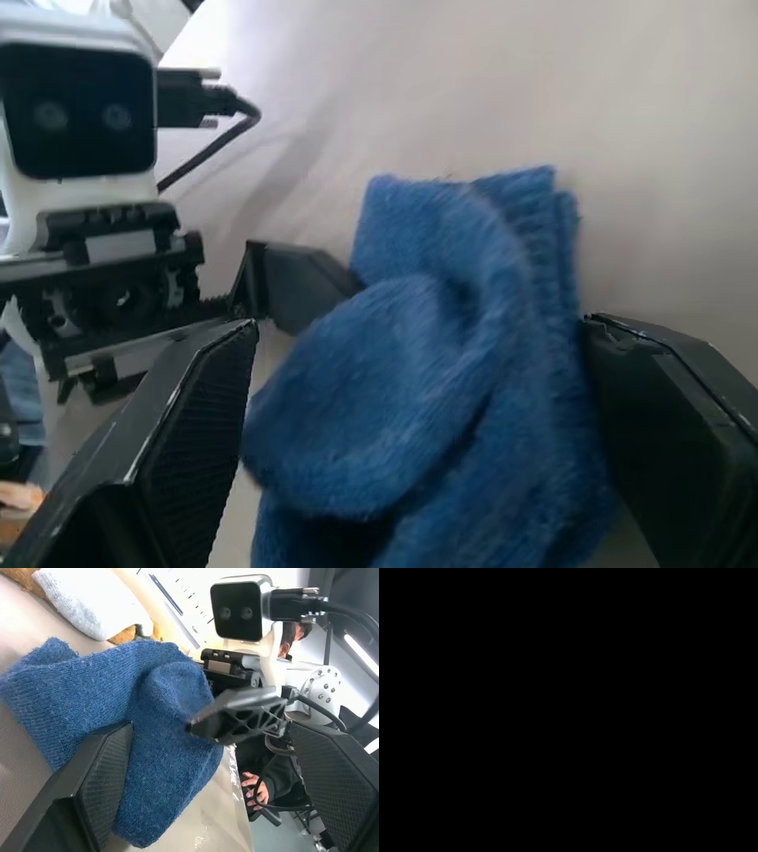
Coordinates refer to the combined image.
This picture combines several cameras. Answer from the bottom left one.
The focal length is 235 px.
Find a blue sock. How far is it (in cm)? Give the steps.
Position in the image: (137, 722)
Endpoints: (48, 640), (198, 790)
Span in pixels = √((198 - 48)² + (790 - 640)²) = 212 px
Actual span ≈ 9.3 cm
Depth = focal length × actual span / span in pixels = 235 × 9.3 / 212 = 10.3 cm
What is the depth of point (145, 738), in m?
0.103
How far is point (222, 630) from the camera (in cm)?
16.1
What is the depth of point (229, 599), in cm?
14.3
